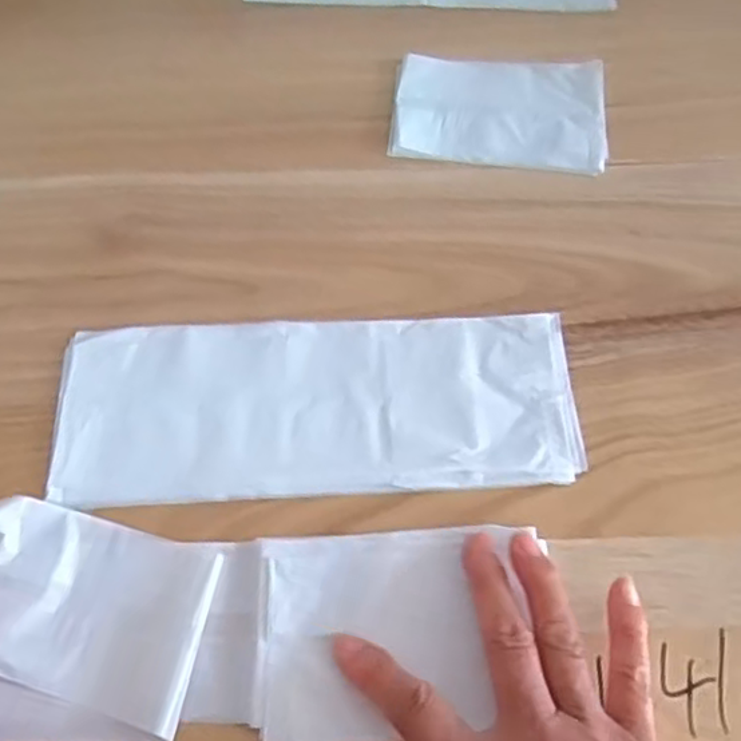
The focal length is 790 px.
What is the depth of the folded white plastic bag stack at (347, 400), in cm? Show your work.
Edges: (54, 421), (572, 393)
Physical span ≈ 26.0 cm
Apparent span = √((572 - 54)² + (421 - 393)²) = 519 px
Depth = focal length × physical span / apparent span = 790 × 26.0 / 519 = 39.6 cm
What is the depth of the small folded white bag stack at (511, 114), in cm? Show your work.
Edges: (394, 100), (606, 118)
Physical span ≈ 13.1 cm
Apparent span = √((606 - 394)² + (118 - 100)²) = 213 px
Depth = focal length × physical span / apparent span = 790 × 13.1 / 213 = 48.6 cm
